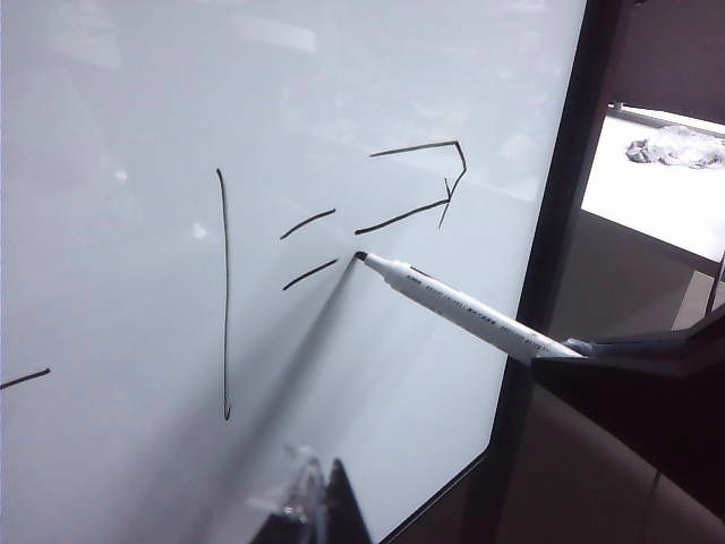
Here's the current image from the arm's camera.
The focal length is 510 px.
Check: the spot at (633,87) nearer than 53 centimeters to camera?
No
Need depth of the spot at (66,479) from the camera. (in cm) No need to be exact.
21 centimeters
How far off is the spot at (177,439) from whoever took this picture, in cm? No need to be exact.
24 centimeters
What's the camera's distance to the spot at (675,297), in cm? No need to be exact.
159 centimeters
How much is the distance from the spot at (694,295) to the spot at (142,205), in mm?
2177 millimeters
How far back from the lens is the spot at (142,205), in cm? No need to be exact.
18 centimeters
